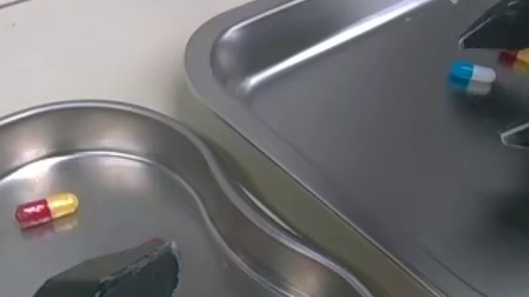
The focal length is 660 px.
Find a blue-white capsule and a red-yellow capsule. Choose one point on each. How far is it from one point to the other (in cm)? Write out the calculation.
Blue-white capsule: pixel (471, 79), depth ≈ 32.1 cm
Red-yellow capsule: pixel (521, 59), depth ≈ 34.4 cm
Gap in the image plane ≈ 3.4 cm
Depth gap = 34.4 − 32.1 = 2.3 cm
Distance = √(gap in the image plane² + depth gap²) = √(3.4² + 2.3²) = 4.1 cm
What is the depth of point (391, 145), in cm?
28.5
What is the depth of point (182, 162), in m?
0.243
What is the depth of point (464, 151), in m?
0.291
